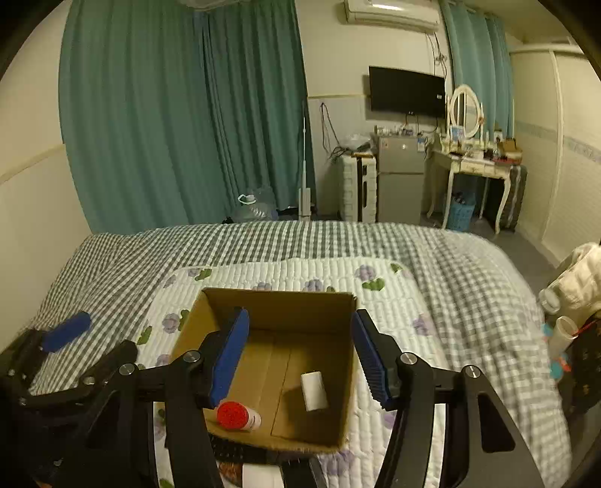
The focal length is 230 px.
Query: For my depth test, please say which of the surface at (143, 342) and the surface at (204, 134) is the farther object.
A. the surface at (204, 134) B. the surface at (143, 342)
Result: A
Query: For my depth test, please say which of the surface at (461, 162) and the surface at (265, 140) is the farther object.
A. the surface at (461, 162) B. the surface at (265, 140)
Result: B
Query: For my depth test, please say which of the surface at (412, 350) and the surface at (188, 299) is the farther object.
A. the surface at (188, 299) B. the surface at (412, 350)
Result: A
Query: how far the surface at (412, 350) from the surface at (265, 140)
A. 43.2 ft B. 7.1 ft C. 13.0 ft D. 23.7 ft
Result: B
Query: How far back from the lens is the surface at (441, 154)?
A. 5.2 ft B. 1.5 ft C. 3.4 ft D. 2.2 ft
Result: A
